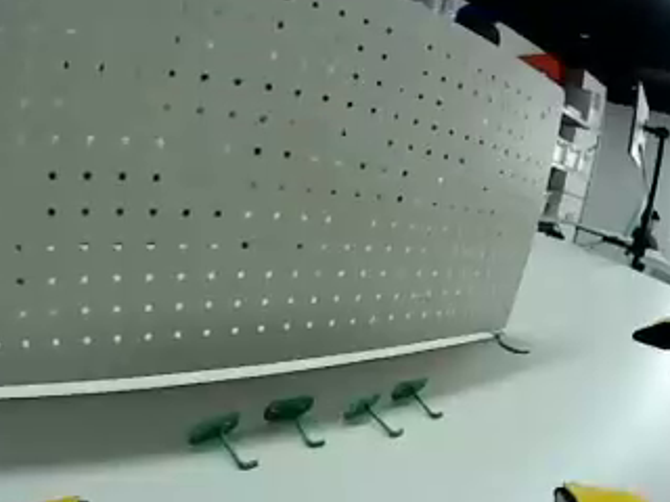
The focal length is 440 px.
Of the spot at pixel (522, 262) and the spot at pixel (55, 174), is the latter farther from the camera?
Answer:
no
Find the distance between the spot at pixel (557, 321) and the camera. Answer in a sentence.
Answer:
That's 29.4 in.
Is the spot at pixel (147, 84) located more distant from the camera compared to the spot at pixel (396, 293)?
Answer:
no
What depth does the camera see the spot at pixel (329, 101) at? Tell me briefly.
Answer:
14.1 in, roughly.
